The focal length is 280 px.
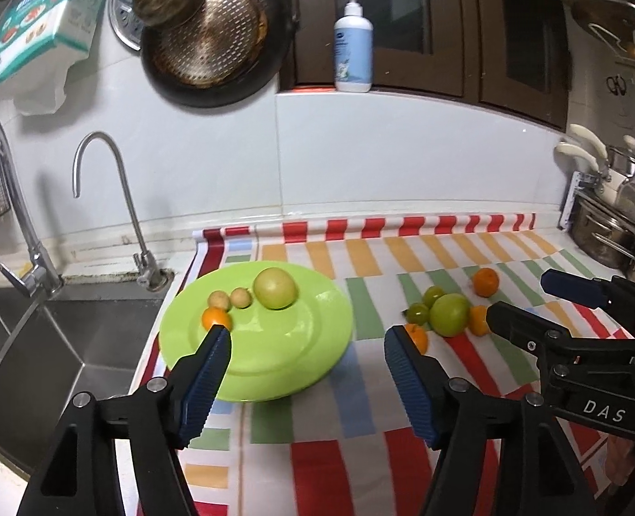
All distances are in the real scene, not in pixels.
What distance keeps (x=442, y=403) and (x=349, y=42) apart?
1.505 ft

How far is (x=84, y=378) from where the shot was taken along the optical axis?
0.790 ft

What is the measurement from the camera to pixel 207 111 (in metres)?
0.36

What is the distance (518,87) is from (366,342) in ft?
2.13

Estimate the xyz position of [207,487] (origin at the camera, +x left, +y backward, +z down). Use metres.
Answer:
(0.086, -0.156, 0.184)

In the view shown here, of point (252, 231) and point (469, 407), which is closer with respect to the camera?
point (469, 407)

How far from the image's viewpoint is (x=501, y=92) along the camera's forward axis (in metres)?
0.44

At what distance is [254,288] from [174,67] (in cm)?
32.3

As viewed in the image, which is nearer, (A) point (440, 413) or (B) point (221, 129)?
(A) point (440, 413)

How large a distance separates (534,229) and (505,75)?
14.43 inches

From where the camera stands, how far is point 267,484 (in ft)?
0.54

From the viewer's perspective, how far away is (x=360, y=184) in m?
0.46

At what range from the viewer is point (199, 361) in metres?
0.09

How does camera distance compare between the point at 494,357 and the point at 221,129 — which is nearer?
the point at 494,357

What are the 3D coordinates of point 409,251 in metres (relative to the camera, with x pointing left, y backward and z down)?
(-0.155, -0.455, -0.011)

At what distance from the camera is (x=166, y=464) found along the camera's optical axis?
0.144 feet

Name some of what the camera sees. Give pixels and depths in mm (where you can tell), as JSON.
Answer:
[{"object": "big yellow-green fruit", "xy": [275, 288], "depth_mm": 312}, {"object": "steel sink", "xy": [37, 349]}, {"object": "lime green plate", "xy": [288, 349], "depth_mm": 282}, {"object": "pump bottle", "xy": [353, 45], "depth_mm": 339}, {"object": "large green fruit", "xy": [449, 315], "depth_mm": 277}]

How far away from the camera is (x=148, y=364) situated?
258 millimetres
